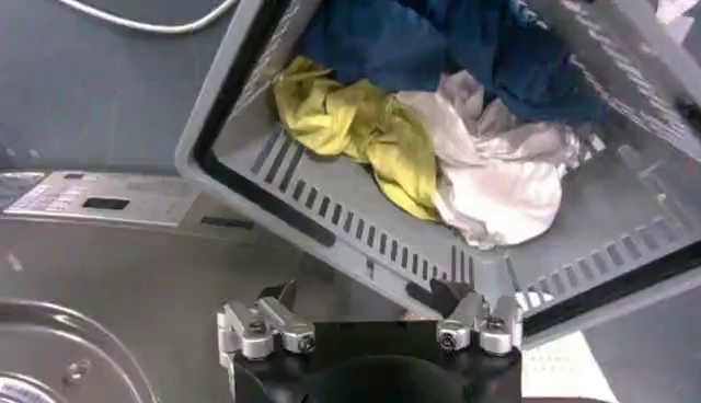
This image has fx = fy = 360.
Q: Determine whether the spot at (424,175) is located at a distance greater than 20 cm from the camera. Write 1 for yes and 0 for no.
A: 1
